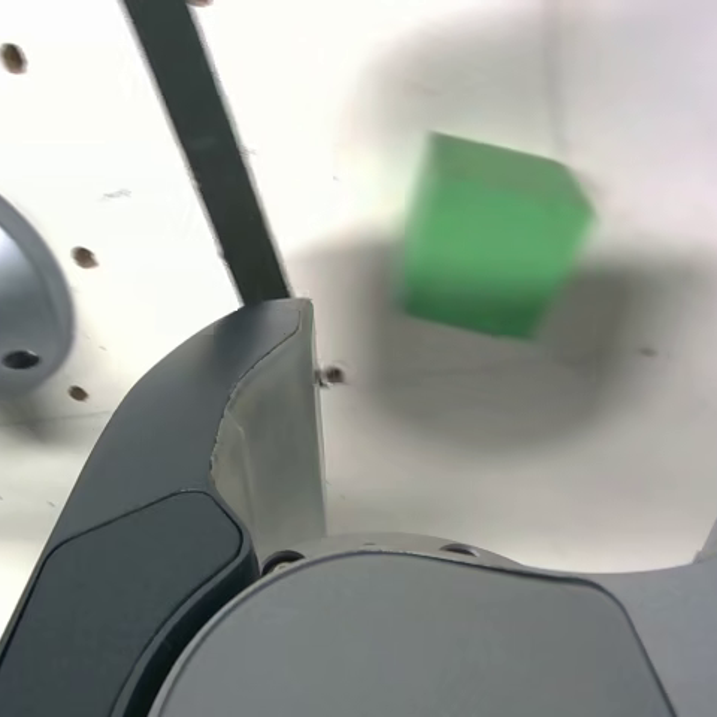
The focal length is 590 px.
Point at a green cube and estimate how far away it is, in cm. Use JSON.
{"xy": [499, 220], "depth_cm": 14.2}
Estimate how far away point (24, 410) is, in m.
0.269
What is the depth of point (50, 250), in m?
0.214
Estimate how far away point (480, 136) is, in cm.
16.9
